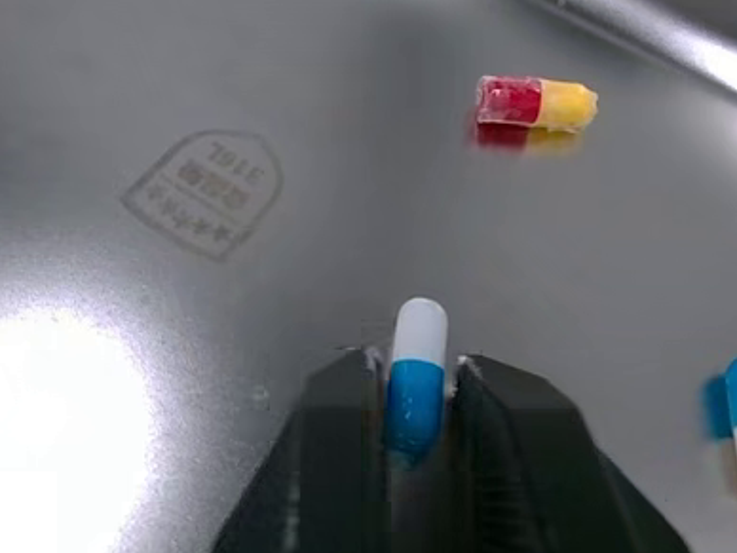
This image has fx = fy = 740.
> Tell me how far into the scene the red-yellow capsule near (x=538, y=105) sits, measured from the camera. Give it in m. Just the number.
0.122
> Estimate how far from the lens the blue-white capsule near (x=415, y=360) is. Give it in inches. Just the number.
4.0
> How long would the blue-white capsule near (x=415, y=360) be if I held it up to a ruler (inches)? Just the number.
0.9
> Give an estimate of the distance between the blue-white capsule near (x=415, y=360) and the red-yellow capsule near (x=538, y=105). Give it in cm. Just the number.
5.1
